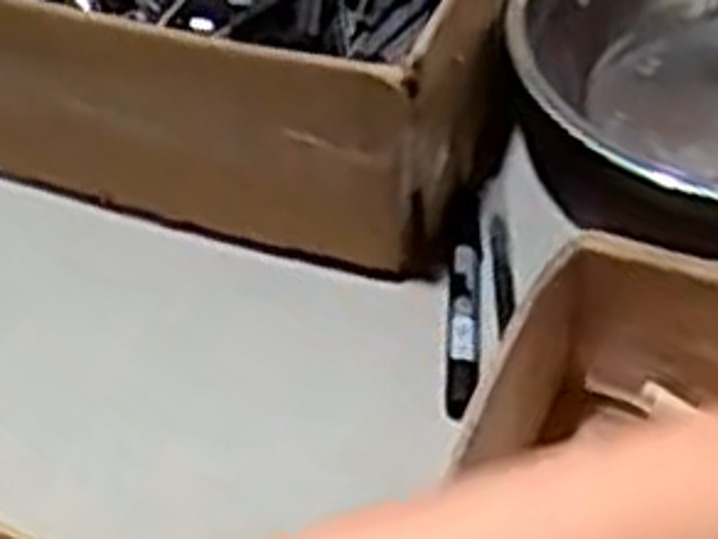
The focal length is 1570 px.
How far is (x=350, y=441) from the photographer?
711 millimetres

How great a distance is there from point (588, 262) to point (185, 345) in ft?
0.699

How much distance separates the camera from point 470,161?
2.642 feet

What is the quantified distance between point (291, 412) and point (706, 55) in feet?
1.188

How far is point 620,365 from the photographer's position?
2.161 feet

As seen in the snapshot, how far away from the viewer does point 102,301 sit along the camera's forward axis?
0.762m

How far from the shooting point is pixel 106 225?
798 mm

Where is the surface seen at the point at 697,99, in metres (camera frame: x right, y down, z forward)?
(0.199, -0.101, 0.955)

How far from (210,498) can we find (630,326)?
0.199m

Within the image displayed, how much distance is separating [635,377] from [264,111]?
20.5 centimetres

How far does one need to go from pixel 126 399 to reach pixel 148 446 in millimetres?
26

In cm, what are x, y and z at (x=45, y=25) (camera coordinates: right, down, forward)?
(-14.6, -11.4, 72.2)

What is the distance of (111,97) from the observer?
737 mm

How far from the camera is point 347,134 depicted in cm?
72.3

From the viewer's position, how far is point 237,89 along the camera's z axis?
718 millimetres

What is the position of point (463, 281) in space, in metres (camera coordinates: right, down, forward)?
(0.049, 0.006, 0.763)

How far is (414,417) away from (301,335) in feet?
0.232

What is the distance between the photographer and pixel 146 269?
78.2cm
